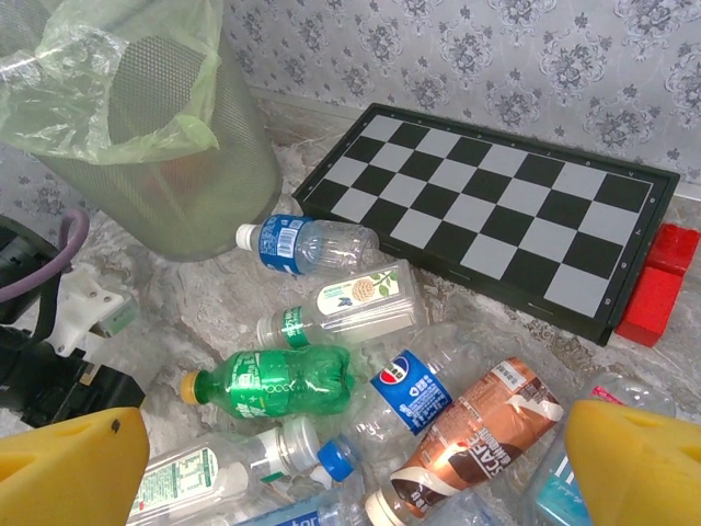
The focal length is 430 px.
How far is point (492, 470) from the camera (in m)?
0.30
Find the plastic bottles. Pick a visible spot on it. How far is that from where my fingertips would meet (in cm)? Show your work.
Where the fingertips would meet: at (356, 425), depth ≈ 9.3 cm
Plastic bottles: at (284, 384), depth ≈ 36.5 cm
Ahead = object depth - fingertip depth = 36.5 - 9.3 = 27.2 cm
Right of the fingertips ≈ -5.9 cm
Down from the fingertips ≈ 6.7 cm
Total distance = sqrt(ahead^2 + right^2 + down^2) = sqrt(27.2^2 + (-5.9)^2 + 6.7^2) = 28.6 cm
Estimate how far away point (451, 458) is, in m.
0.31
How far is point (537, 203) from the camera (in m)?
0.42
